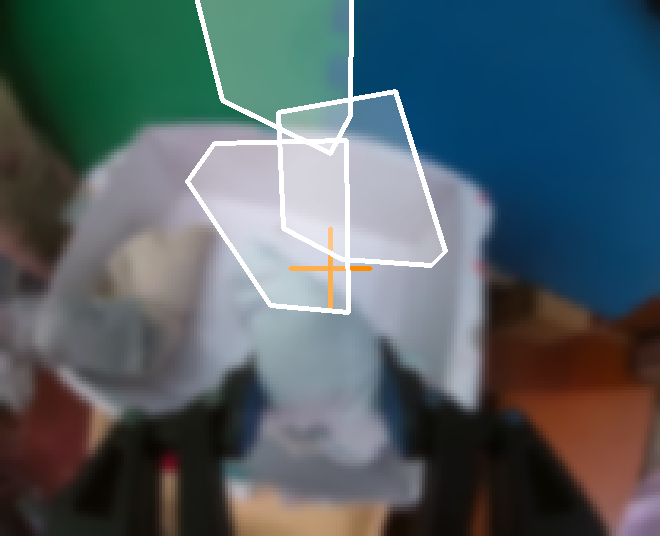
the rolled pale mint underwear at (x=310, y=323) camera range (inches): 4
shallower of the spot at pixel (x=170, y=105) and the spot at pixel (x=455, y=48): spot at pixel (x=455, y=48)
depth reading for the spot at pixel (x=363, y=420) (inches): 4
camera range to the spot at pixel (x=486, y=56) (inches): 7
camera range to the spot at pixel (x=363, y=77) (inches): 10
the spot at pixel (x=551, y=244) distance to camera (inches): 16
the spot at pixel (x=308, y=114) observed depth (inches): 13
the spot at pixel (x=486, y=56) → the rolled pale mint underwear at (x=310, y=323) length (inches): 12
